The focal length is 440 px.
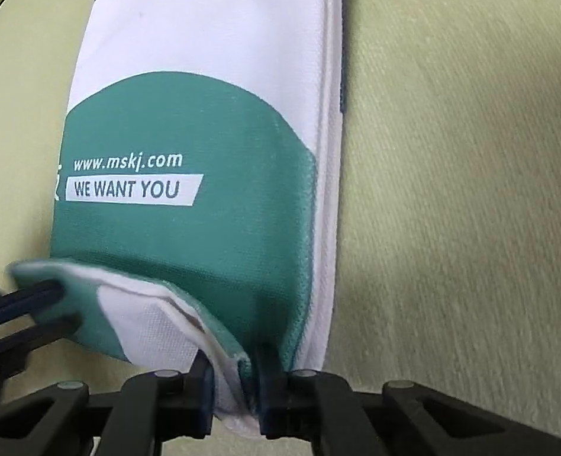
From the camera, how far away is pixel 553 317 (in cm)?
10.9

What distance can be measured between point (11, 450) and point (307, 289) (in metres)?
0.111

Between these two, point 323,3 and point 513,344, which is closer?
point 513,344

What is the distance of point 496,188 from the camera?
123mm

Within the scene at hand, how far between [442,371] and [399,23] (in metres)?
0.122

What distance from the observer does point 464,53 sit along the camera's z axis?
0.131 metres

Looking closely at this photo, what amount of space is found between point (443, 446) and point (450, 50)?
125mm

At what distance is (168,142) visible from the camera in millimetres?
186

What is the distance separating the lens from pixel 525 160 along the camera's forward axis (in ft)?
0.389

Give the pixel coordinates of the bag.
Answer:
[205,44]

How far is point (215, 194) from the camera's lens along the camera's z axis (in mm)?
172

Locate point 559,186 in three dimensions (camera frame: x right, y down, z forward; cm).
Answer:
(8.5, -1.4, 11.2)

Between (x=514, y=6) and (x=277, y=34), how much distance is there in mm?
92

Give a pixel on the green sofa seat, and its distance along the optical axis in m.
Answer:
[518,132], 0.120 m

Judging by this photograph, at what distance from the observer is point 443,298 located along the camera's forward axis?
0.129m

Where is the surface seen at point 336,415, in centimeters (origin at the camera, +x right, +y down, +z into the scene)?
(1.1, 3.5, 7.6)

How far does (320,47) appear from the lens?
155 millimetres

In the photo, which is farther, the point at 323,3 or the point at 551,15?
the point at 323,3
